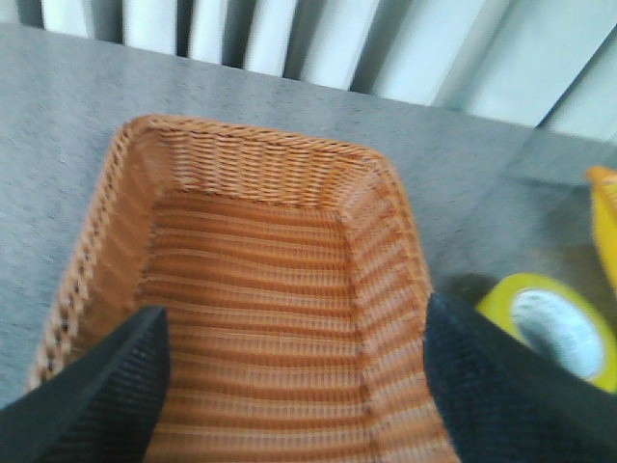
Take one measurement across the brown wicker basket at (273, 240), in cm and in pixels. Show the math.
True size ≈ 24.5 cm
Opposite edges: (60, 289), (429, 289)
Size in the image = 429 − 60 = 369 px
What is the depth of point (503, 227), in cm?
52.5
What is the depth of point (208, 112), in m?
0.528
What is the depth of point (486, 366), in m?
0.083
